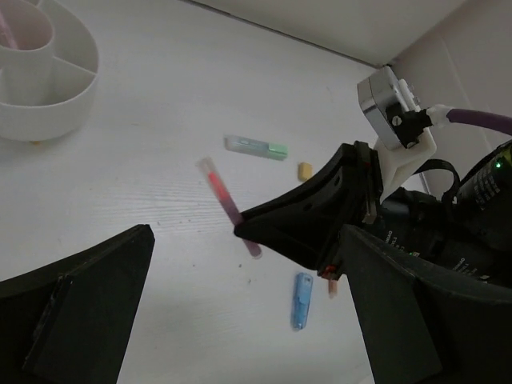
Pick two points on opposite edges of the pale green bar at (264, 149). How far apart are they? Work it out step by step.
Physical size ≈ 11.7 cm
Edges: (224, 141), (287, 154)
Size in pixels = √((287 − 224)² + (154 − 141)²) = 64 px
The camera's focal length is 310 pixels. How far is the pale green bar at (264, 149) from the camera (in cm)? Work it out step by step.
Depth = focal length × physical size / size in pixels = 310 × 11.7 / 64 = 56.7 cm
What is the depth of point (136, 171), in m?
0.42
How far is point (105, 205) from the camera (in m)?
0.39
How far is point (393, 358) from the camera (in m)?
0.09
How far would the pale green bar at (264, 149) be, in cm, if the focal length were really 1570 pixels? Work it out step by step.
Depth = focal length × physical size / size in pixels = 1570 × 11.7 / 64 = 287.0 cm
